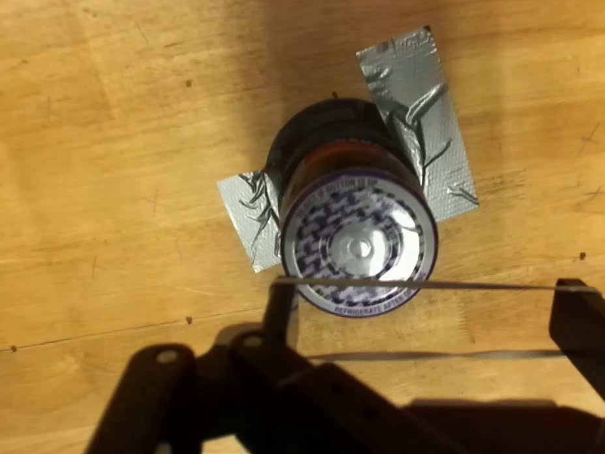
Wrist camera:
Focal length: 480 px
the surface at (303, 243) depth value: 0.194 metres
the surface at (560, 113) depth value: 0.311 metres
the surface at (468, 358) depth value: 0.374 metres
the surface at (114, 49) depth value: 0.310 metres
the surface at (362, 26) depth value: 0.299 metres
